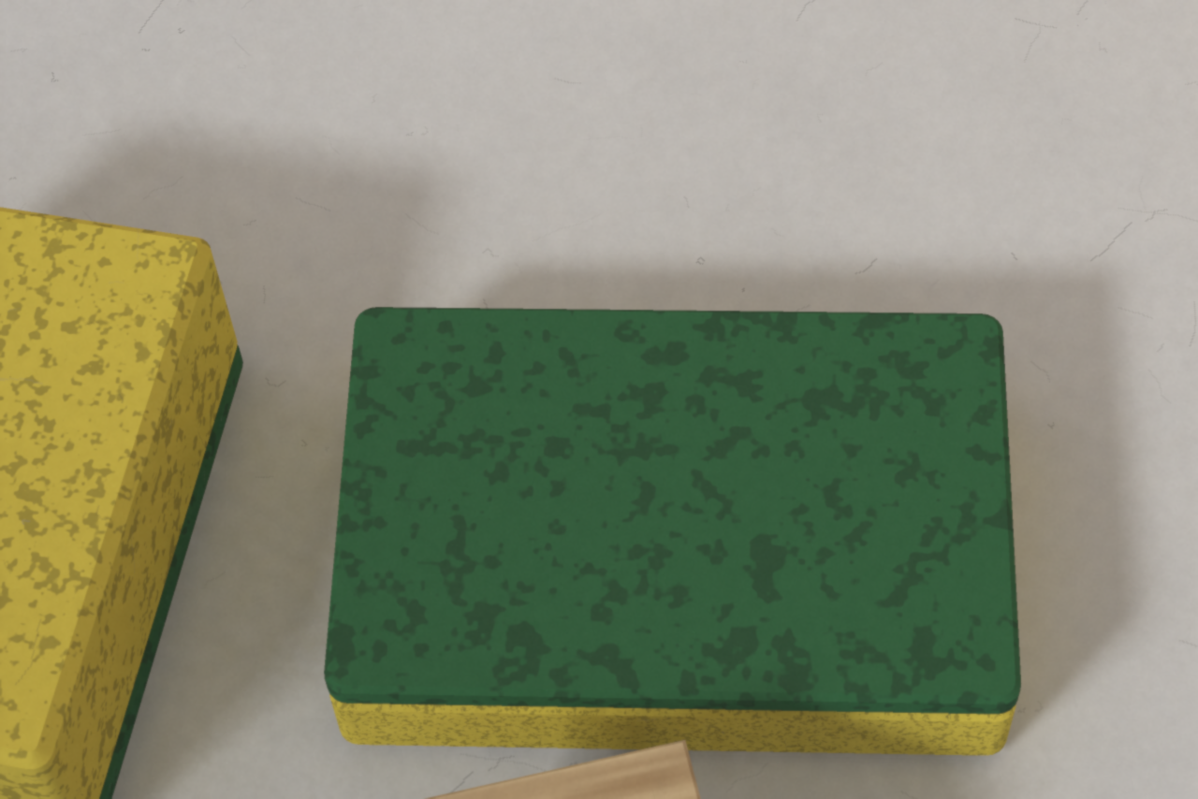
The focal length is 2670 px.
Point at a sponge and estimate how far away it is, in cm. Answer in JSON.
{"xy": [676, 531], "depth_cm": 43.1}
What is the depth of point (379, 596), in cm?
42.6
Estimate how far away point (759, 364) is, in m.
0.445
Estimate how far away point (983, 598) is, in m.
0.423
